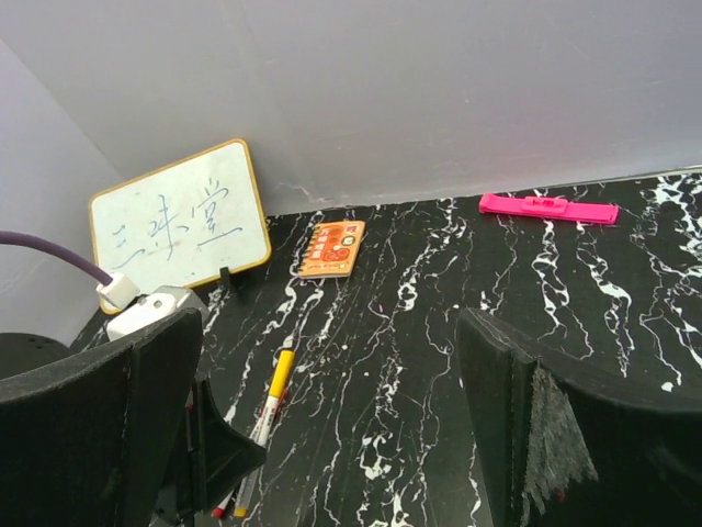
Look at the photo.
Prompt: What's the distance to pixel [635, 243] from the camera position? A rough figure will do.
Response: Around 46 centimeters

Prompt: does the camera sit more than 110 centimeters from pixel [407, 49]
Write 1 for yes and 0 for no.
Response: 0

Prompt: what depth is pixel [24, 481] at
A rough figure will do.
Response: Around 7 centimeters

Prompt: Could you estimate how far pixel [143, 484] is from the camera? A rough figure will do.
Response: Around 10 centimeters

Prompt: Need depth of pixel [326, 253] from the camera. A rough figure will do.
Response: Around 62 centimeters

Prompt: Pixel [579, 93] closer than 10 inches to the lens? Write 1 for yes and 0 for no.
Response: 0

